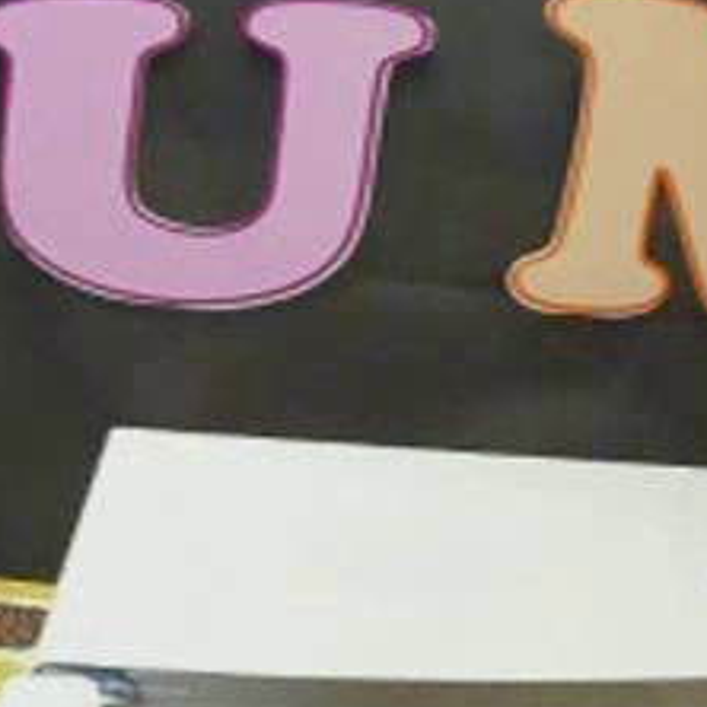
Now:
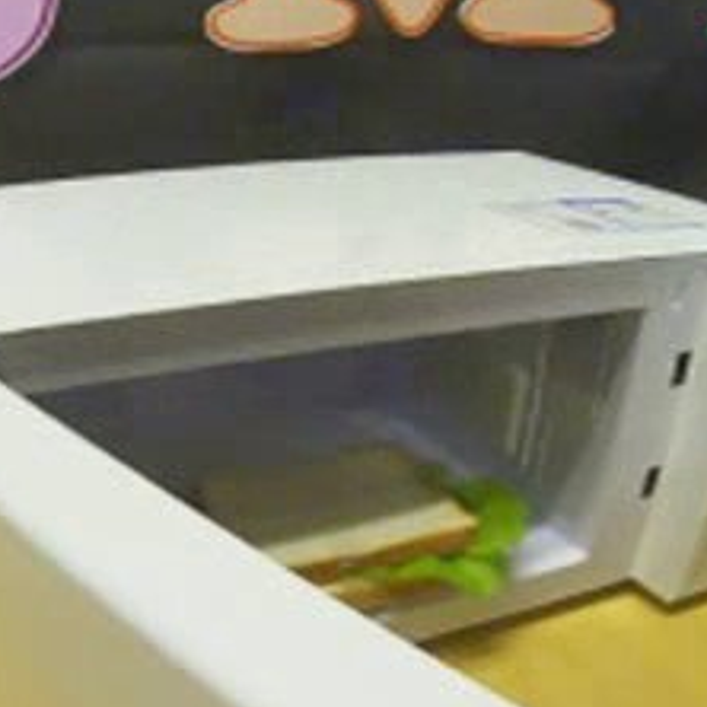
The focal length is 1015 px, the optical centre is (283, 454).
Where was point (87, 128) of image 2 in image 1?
[373, 357]
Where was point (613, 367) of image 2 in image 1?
out of view
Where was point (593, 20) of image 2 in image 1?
out of view
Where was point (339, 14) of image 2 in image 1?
[650, 284]
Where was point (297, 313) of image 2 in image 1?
[462, 692]
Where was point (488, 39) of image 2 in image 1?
out of view
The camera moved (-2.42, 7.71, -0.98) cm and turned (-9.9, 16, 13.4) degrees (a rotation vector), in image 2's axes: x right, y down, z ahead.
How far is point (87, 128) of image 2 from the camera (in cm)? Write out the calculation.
Match in image 1: (373, 357)
Lens distortion: too large to triangulate
Depth by eye ≈ 69.6 cm
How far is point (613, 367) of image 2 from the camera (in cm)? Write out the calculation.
Match in image 1: out of view, so can't triangulate
Depth by eye ≈ 45.8 cm
